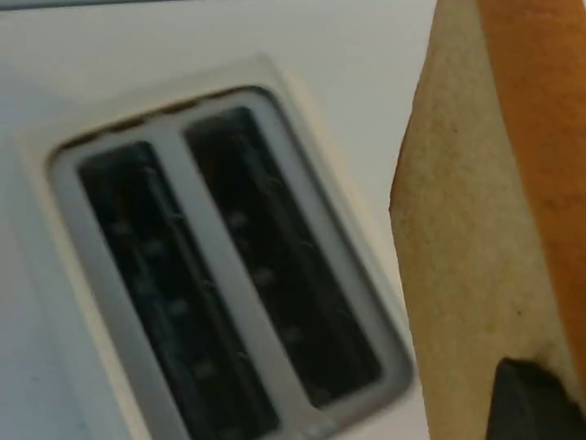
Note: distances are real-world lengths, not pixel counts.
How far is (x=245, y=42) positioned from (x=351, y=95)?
90mm

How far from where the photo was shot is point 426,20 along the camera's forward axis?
61.0 centimetres

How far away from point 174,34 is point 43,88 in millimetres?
105

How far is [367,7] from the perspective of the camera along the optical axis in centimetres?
60.1

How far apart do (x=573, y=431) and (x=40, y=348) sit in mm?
370

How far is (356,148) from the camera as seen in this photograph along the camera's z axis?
21.25 inches

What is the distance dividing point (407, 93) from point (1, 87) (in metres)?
0.294

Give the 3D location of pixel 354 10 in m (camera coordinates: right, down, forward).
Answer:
(0.049, -0.169, 0.596)

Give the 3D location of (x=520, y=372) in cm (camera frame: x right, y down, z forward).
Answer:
(3.3, 2.2, 10.8)

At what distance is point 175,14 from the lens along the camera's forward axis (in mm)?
555

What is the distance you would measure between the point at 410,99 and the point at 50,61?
0.265 meters

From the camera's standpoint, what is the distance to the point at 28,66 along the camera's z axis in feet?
1.656

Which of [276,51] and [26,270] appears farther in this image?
[276,51]

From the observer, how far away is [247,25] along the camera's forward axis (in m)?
0.565

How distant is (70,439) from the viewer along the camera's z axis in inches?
15.62

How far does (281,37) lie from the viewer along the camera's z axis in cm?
56.8

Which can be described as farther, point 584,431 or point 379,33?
point 379,33

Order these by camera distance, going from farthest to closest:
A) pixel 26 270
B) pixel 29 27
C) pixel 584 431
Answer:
pixel 29 27 → pixel 26 270 → pixel 584 431

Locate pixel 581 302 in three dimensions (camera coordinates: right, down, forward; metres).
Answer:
(0.038, 0.011, 0.096)

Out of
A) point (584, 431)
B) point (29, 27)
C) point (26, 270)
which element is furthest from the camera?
point (29, 27)

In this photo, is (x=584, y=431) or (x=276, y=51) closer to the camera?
(x=584, y=431)

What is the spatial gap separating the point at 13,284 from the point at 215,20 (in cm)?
25.3

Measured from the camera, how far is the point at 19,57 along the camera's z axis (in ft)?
1.661
